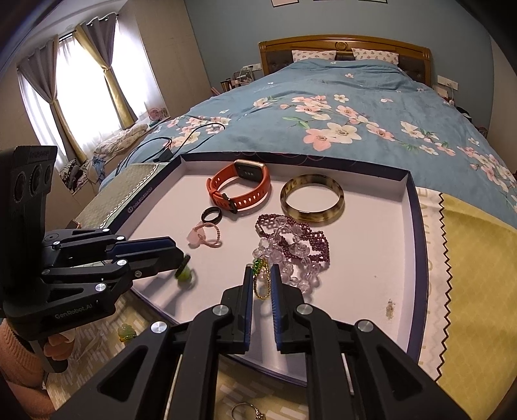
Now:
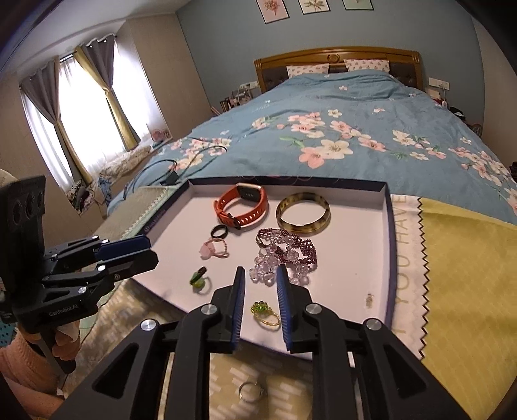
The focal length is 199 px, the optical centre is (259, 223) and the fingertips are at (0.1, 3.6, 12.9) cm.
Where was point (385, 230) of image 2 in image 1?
[407, 226]
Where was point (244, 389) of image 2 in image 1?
[237, 411]
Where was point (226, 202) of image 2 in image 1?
[221, 180]
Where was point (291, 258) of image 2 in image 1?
[300, 253]
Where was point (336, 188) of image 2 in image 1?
[351, 172]
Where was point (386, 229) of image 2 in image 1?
[409, 225]
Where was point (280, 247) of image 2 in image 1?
[285, 238]
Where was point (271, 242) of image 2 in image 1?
[274, 232]
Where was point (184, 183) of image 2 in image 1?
[175, 158]
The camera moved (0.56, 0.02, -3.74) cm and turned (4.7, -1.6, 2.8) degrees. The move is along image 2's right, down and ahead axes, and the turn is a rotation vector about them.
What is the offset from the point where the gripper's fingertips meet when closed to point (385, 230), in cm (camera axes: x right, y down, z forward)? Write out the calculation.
Same point in image 1: (407, 226)
Lens distortion: too large to triangulate
Depth by eye ≈ 16.9 cm
Right of the camera ≈ 12.5 cm
Down from the camera ≈ 0.7 cm
Offset = (right, down, depth) − fingertips = (12.5, 0.7, 16.9) − (0.1, 3.6, 12.9) = (12.4, -2.9, 4.0) cm
Would closing now pinch that exact spot? no
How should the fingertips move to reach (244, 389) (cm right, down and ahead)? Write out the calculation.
Same point in image 1: (237, 411)
Lens distortion: too large to triangulate
Depth by eye ≈ 11.0 cm
Right of the camera ≈ -1.1 cm
Down from the camera ≈ 12.4 cm
Offset = (right, down, depth) − fingertips = (-1.1, 12.4, 11.0) − (0.1, 3.6, 12.9) = (-1.2, 8.8, -1.9) cm
Would closing now pinch that exact spot? no
